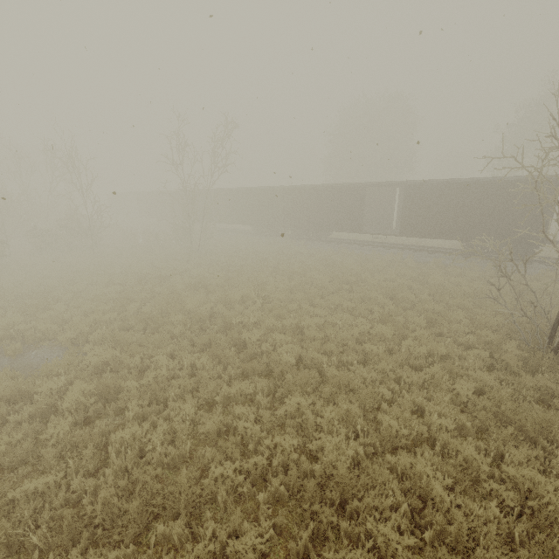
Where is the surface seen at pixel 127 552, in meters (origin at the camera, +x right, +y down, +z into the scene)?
(-2.02, 3.61, 3.70)

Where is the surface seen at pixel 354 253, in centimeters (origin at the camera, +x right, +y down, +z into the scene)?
(558, -193, 2089)

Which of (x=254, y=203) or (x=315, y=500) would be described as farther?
(x=254, y=203)

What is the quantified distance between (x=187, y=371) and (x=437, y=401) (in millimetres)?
6122

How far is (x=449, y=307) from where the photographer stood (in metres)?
11.5

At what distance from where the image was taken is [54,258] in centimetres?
2028

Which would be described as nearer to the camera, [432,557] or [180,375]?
[432,557]

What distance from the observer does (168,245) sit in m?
24.6

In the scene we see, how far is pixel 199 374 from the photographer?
7.41 meters

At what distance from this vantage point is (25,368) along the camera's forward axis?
8.18 metres

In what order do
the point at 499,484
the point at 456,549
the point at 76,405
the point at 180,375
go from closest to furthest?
the point at 456,549 < the point at 499,484 < the point at 76,405 < the point at 180,375

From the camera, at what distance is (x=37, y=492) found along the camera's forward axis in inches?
183

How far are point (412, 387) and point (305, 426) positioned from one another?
3.04 metres

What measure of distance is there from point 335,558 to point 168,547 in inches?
92.0

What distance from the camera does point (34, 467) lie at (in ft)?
16.8

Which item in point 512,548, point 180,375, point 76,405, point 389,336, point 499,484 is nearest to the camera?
point 512,548

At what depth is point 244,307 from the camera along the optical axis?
38.4 feet

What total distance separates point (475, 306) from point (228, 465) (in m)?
11.5

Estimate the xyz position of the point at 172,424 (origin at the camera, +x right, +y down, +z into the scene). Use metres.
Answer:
(-2.09, 2.85, 5.47)

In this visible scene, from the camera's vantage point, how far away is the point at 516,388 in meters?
6.50
